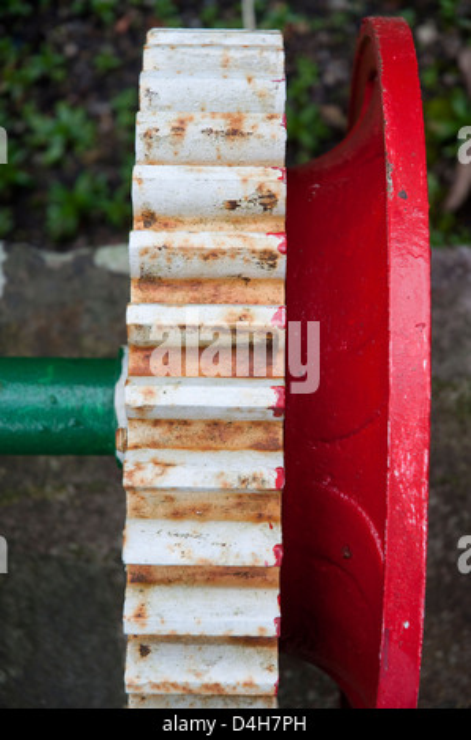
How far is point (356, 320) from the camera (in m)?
1.150
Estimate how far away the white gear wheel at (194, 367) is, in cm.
113.2
